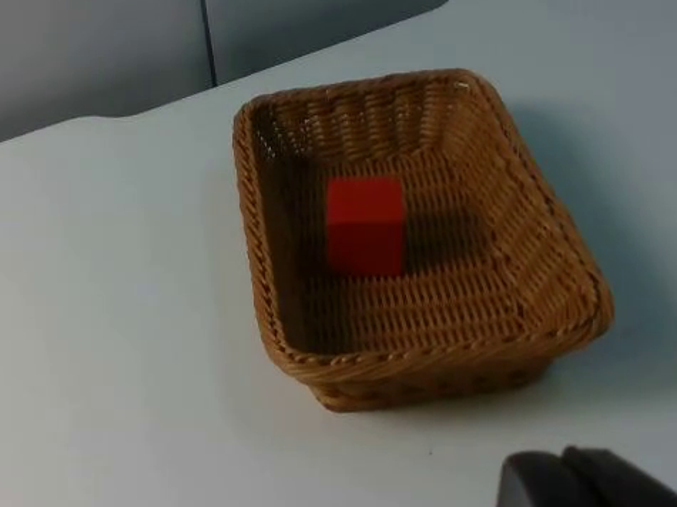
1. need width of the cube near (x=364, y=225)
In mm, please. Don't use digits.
fifty-two millimetres
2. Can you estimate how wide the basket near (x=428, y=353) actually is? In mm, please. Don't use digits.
two hundred millimetres
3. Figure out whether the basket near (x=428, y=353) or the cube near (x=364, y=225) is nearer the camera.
the basket
